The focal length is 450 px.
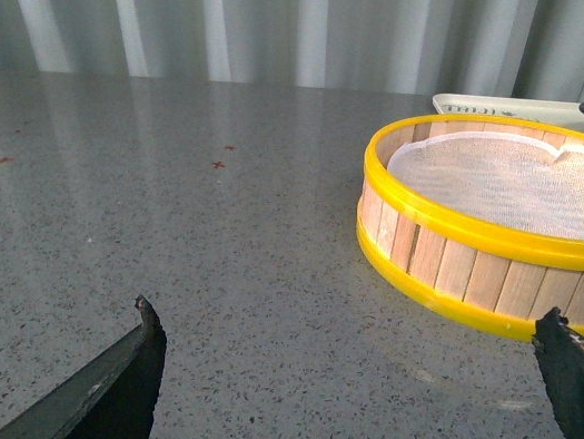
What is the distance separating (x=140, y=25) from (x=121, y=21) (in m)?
0.033

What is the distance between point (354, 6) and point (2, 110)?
52.0 cm

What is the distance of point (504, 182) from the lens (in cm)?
36.7

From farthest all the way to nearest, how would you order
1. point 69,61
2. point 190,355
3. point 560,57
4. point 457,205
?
point 69,61 → point 560,57 → point 457,205 → point 190,355

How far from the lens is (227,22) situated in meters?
0.698

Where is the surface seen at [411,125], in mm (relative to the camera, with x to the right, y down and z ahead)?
(102, -80, 380)

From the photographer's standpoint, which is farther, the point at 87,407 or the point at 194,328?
the point at 194,328

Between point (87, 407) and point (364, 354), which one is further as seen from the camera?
point (364, 354)

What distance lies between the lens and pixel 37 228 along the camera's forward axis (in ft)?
1.110

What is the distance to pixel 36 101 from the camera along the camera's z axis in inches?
25.21

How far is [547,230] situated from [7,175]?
0.460 meters

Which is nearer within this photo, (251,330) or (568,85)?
(251,330)

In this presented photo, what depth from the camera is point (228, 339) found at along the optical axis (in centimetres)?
24.2

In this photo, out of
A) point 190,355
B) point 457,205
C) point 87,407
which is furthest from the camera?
point 457,205

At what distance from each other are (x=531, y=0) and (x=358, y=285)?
1.929 ft

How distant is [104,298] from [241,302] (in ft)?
0.274

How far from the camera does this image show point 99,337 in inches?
9.49

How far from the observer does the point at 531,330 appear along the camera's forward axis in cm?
24.1

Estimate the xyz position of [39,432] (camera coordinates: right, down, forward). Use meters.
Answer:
(-0.037, 0.031, 0.065)

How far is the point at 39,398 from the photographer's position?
0.207m

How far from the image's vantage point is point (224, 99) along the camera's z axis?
0.685 meters

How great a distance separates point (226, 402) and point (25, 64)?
818 mm

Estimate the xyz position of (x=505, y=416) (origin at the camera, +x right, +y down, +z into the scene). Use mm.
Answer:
(101, 93, 202)
